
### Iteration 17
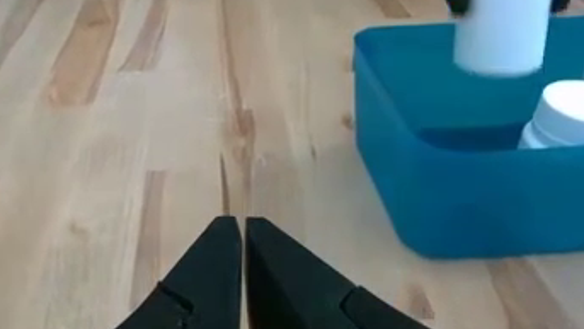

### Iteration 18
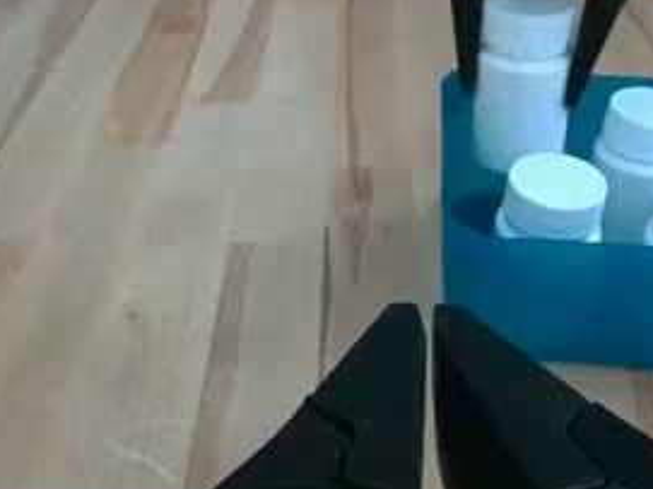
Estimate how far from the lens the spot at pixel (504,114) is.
Approx. 31.3 cm
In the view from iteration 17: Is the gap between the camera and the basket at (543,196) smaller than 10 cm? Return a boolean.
False
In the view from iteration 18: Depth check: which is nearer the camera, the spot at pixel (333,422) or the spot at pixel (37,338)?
The spot at pixel (333,422)
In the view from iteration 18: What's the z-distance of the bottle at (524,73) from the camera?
Approx. 30.3 cm
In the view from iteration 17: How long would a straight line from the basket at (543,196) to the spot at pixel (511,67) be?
Approx. 6.5 cm
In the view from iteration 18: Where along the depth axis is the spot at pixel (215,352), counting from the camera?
Approx. 32.0 cm
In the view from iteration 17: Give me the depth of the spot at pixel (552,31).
Approx. 37.1 cm
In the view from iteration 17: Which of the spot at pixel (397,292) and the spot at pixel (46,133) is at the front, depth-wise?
The spot at pixel (397,292)
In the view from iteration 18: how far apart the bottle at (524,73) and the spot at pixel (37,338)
Approx. 22.2 cm
